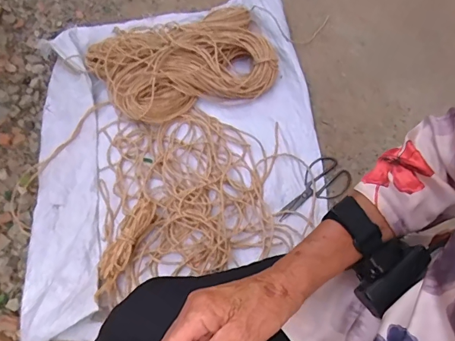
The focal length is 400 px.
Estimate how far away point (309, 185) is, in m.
0.950
